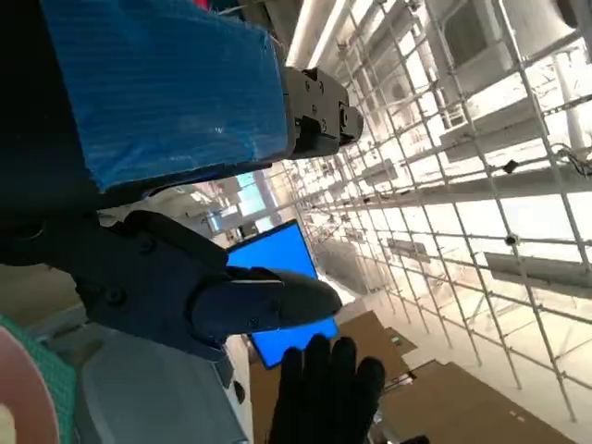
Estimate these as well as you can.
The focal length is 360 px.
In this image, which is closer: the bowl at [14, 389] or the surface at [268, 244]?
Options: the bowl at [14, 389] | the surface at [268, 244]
the bowl at [14, 389]
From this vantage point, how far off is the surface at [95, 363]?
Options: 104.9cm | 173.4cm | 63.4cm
104.9cm
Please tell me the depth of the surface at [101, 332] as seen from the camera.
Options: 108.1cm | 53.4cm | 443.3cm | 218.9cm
108.1cm
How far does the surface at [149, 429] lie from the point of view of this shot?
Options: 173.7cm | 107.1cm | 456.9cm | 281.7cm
107.1cm
